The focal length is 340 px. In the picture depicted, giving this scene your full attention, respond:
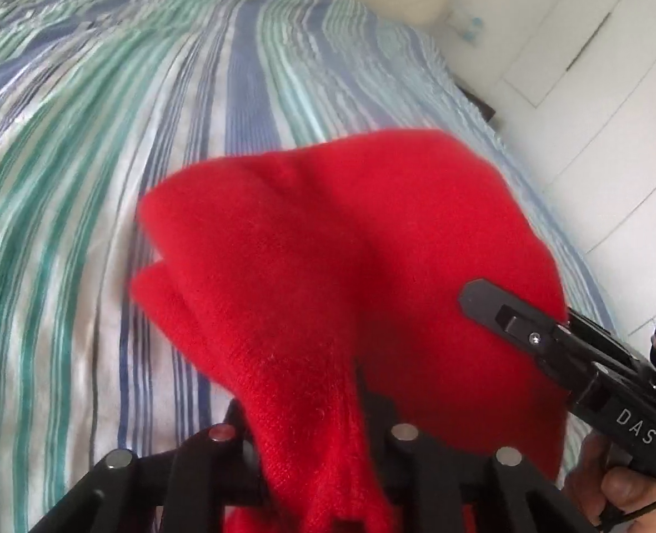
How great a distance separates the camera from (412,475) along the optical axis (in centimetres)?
6.3

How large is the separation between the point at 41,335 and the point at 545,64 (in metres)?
2.12

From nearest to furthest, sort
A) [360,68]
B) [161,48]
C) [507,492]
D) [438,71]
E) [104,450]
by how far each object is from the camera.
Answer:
[507,492], [104,450], [161,48], [360,68], [438,71]

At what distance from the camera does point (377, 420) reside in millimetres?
85

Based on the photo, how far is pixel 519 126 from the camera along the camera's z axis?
1523 millimetres

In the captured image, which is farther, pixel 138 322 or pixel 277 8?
pixel 277 8

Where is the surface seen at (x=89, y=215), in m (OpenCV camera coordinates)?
(-0.146, -0.033, 0.174)

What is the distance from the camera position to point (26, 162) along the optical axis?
0.547 ft

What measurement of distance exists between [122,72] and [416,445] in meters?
0.41

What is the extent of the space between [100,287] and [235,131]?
196mm

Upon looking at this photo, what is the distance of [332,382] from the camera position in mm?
94

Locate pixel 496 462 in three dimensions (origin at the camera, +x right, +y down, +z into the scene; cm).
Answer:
(4.1, 4.6, 6.5)

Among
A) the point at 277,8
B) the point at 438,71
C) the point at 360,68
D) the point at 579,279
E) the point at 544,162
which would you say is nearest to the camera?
the point at 579,279

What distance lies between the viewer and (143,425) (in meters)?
0.13

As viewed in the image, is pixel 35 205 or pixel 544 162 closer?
pixel 35 205

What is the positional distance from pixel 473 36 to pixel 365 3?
0.73m

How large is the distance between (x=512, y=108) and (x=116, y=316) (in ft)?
6.65

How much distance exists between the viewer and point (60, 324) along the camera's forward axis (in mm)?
131

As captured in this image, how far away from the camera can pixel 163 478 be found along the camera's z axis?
64mm

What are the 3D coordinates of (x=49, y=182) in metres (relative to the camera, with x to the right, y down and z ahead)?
(-0.185, -0.059, 0.169)

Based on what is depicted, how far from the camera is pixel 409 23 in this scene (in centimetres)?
119.2

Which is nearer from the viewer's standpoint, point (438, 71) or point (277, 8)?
point (277, 8)

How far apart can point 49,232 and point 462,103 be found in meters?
1.05
